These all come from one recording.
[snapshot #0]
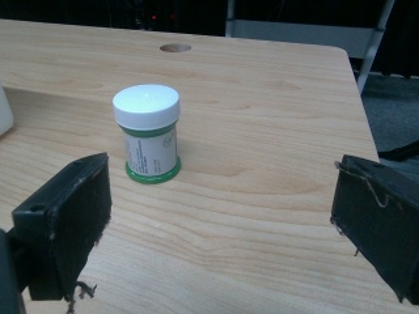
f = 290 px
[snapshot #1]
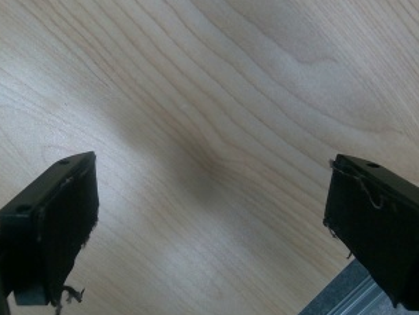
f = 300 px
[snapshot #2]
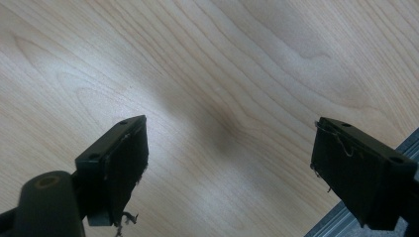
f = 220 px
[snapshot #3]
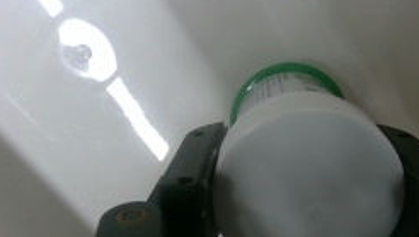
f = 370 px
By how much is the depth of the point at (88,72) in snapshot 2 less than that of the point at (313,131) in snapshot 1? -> 0.9 inches
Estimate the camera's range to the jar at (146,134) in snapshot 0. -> approx. 6.5 inches
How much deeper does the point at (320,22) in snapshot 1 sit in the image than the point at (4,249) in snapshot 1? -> approx. 3.5 inches
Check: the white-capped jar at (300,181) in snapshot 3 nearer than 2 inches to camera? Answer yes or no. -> no
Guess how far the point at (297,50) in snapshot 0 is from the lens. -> approx. 17.2 inches
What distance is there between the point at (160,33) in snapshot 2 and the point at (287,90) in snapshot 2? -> approx. 3.6 inches
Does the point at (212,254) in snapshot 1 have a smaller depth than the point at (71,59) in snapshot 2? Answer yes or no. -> no
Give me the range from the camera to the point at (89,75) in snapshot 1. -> approx. 5.4 inches
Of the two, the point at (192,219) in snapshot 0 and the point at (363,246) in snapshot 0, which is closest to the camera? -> the point at (363,246) in snapshot 0
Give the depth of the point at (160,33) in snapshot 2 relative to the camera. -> approx. 5.3 inches
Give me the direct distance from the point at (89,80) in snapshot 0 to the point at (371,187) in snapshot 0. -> approx. 12.7 inches
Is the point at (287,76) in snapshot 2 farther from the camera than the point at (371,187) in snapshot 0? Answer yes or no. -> yes
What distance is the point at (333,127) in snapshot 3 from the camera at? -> approx. 2.9 inches
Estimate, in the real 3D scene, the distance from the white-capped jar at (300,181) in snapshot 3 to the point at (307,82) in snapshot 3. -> approx. 1.8 inches
